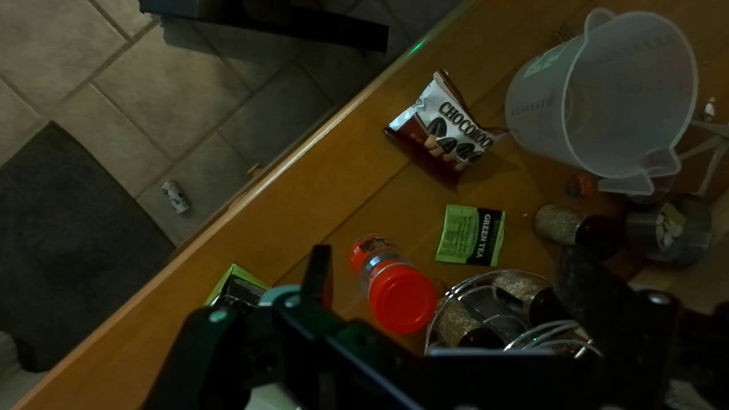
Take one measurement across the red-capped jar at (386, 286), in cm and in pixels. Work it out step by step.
Physical size ≈ 5.0 cm
Edge pixels: (369, 304), (411, 263)
Size in pixels = √((411 - 369)² + (304 - 263)²) = 59 px
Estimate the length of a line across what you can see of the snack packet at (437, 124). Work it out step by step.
Physical size ≈ 8.6 cm
Edge pixels: (415, 103), (474, 161)
Size in pixels = √((474 - 415)² + (161 - 103)²) = 83 px
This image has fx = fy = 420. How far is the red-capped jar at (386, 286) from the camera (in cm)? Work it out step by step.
Depth = focal length · physical size / size in pixels = 420 · 5.0 / 59 = 35.6 cm
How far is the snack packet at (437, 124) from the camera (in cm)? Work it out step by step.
Depth = focal length · physical size / size in pixels = 420 · 8.6 / 83 = 43.5 cm
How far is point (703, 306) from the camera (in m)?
0.45
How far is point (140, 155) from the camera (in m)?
1.23
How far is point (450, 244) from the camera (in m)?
0.47
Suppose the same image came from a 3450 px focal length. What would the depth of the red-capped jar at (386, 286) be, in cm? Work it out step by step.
Depth = focal length · physical size / size in pixels = 3450 · 5.0 / 59 = 292.4 cm
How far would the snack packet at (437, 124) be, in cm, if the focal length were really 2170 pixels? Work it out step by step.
Depth = focal length · physical size / size in pixels = 2170 · 8.6 / 83 = 224.8 cm
